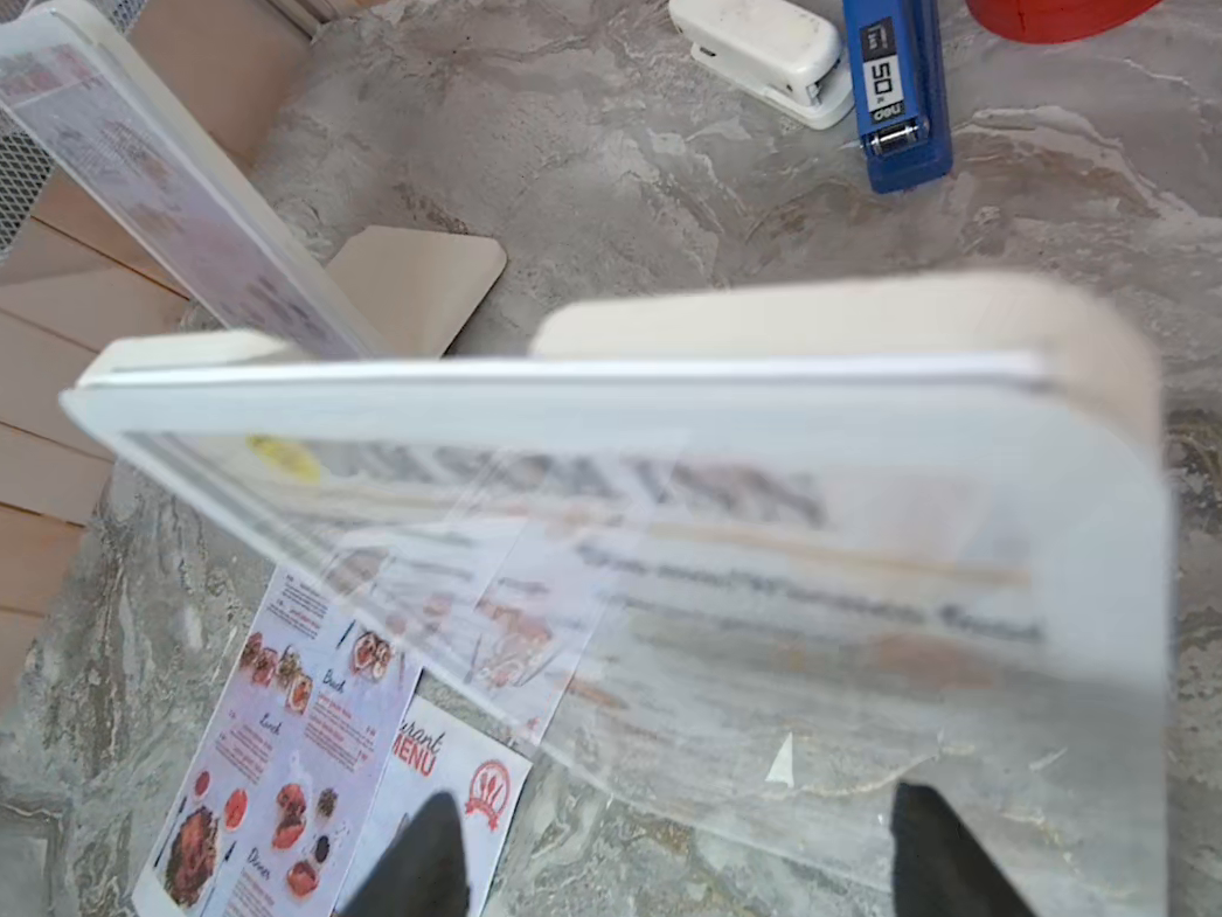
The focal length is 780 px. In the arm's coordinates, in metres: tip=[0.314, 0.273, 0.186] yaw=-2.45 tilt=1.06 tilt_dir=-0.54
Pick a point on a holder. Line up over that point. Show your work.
Holder: pixel (701, 477)
Going straight down, the gripper lands at: (993, 848)
Error right in the image ≈ 0.018 m (measured in the arm's xy plane; from this camera angle, the point appears left of the landing spot)
Error up in the image ≈ 0.029 m
Image right, in the arm's axes = (cos(yaw), sin(yaw)) = (cos(-2.45), sin(-2.45)) = (-0.770, -0.638)
Image up, in the arm's axes = (-sin(yaw), cos(yaw)) = (0.638, -0.770)
Move = error right · image right + error up · image up = 0.018 · (-0.770, -0.638) + 0.029 · (0.638, -0.770) = (0.005, -0.034) m
New position = tip + move = (0.314, 0.273) + (0.005, -0.034) = (0.319, 0.239) m
Distance to move = √(0.005² + (-0.034)²) = 0.034 m
Lined up to begin with (within 0.02 m)? 0.034 ≥ 0.02, so no
